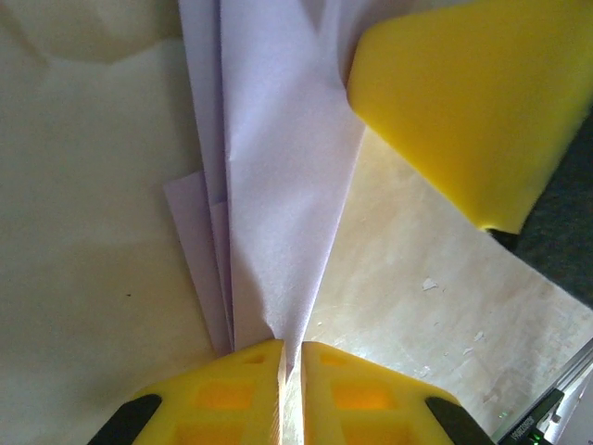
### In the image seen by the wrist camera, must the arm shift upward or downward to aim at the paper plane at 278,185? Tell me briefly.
Direction: up.

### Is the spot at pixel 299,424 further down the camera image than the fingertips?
Yes.

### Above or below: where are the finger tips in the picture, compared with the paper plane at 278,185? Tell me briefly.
In the picture, the finger tips are below the paper plane at 278,185.

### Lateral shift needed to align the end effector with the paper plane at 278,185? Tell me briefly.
0.3 cm left or so.

